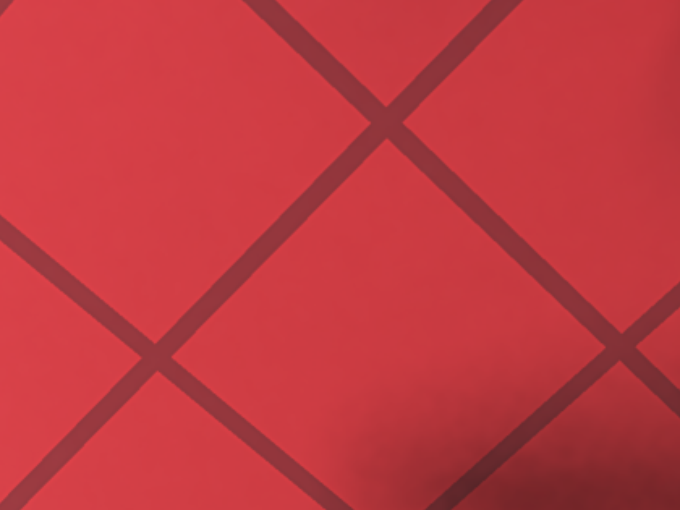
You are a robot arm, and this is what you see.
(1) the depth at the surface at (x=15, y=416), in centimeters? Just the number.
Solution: 12.3
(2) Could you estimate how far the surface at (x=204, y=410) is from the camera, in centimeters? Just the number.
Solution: 12.2
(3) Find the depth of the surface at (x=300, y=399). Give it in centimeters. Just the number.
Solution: 12.2
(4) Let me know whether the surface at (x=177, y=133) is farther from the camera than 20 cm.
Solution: No.
